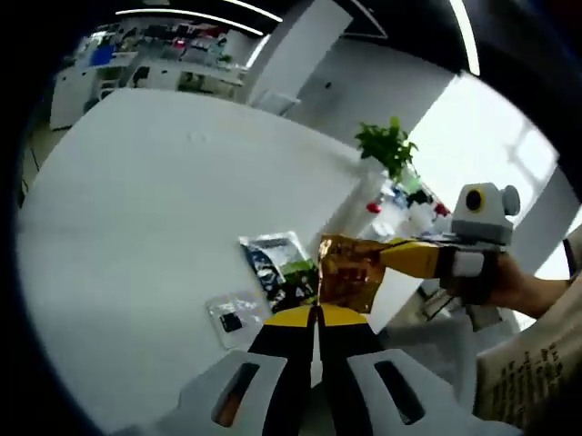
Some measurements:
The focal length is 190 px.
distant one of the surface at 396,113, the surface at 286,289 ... The surface at 396,113.
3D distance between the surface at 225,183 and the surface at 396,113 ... 252.9 centimetres.
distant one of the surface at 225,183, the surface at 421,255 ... The surface at 225,183.
